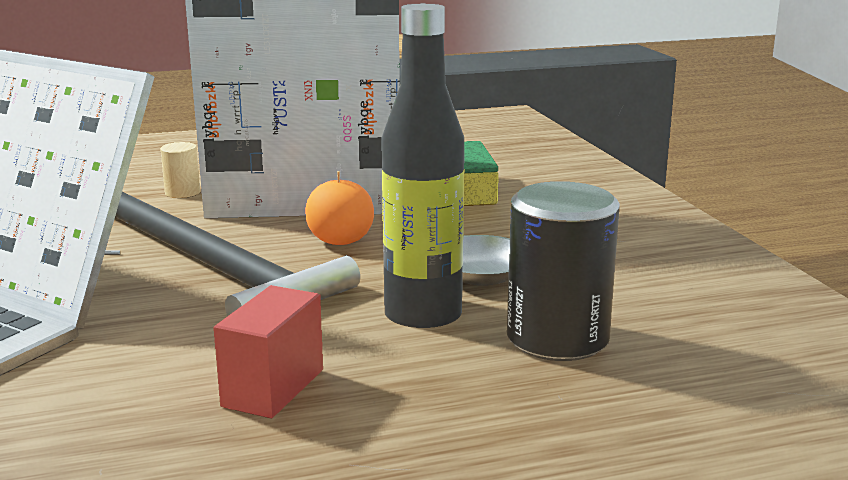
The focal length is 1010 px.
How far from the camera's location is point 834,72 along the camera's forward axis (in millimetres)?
4852

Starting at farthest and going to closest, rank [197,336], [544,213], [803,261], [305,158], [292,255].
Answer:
[803,261], [305,158], [292,255], [197,336], [544,213]

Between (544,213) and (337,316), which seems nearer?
(544,213)

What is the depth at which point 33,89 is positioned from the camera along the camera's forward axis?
79.5 cm

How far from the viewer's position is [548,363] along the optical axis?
70.1 centimetres

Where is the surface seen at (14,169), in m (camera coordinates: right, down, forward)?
(-0.320, -0.055, 0.789)

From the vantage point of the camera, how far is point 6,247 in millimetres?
778

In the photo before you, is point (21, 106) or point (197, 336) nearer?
point (197, 336)

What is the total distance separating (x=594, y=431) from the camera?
61.9 cm

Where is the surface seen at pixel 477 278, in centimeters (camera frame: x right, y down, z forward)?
(4.2, 3.1, 80.1)

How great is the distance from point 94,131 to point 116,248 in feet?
0.566

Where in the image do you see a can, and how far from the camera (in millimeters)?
(561, 269), 674 millimeters

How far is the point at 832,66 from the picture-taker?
486.9 centimetres

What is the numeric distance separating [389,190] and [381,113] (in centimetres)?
23.6

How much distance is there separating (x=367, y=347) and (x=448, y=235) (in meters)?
0.099

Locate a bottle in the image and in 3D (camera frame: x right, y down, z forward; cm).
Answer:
(423, 182), at (0.0, -4.0, 71.0)

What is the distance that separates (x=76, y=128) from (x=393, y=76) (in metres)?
0.297

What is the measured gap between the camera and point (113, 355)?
71.2 cm

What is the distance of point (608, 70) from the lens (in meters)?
2.079
